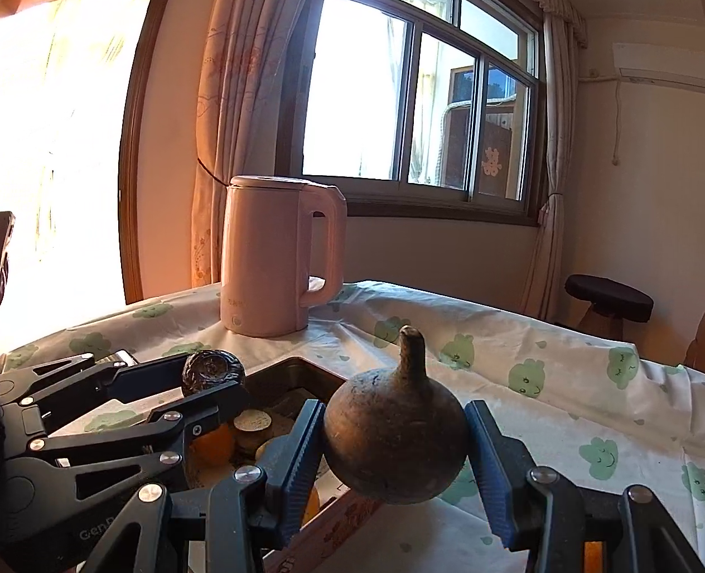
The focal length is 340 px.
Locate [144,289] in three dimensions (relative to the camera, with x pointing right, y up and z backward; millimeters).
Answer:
(-705, 5, -1006)

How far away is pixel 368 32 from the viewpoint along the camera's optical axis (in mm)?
1240

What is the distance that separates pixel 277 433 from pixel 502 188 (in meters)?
2.177

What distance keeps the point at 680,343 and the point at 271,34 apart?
2748 millimetres

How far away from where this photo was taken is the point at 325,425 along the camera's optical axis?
10.1 centimetres

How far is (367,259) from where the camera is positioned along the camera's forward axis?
1.452m

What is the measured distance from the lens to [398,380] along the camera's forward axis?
98mm

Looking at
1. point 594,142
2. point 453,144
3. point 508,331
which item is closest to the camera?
point 508,331

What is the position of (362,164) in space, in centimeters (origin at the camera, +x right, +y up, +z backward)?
(3.6, 53.2, -143.4)

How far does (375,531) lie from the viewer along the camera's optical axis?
7.21 inches

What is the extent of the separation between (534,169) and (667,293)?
1.262 metres

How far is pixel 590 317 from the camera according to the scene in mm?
1695

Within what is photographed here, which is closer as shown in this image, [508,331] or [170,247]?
[508,331]

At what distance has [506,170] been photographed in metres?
2.002

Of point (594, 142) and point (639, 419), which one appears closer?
point (639, 419)

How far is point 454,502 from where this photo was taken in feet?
0.669

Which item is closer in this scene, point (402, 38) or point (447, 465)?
point (447, 465)

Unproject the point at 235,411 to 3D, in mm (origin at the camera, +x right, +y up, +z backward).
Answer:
(-59, -59, -153)

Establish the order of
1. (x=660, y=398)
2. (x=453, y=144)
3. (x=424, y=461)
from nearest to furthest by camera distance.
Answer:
(x=424, y=461), (x=660, y=398), (x=453, y=144)

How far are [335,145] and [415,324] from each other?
1.104 metres

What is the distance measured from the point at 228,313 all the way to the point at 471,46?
1.892 m

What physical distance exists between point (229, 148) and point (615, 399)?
1.080 m

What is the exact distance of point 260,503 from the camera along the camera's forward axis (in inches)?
2.69
